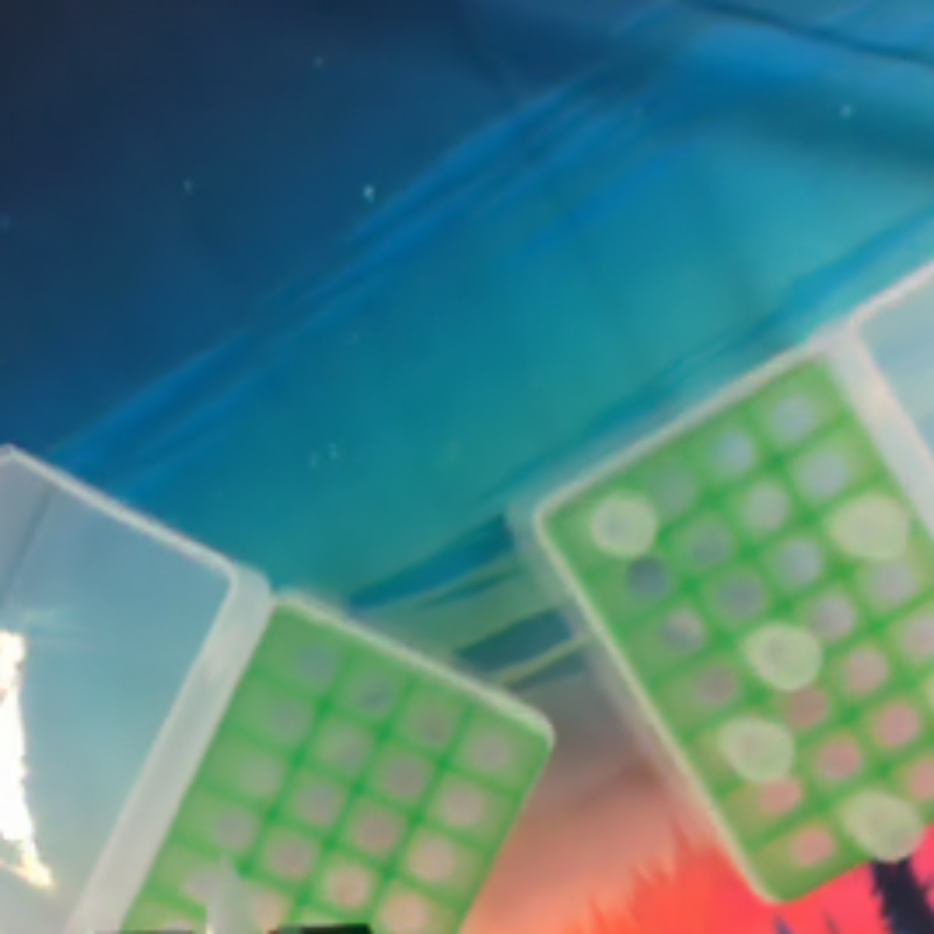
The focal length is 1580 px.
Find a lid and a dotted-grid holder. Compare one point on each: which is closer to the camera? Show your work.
Lid: at (82, 634), depth: about 56.6 cm
Dotted-grid holder: at (369, 767), depth: about 43.2 cm
Comparison: 43.2 < 56.6
Closer to the camera: dotted-grid holder
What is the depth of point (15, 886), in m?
0.573
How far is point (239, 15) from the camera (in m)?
0.552
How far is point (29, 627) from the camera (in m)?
0.567
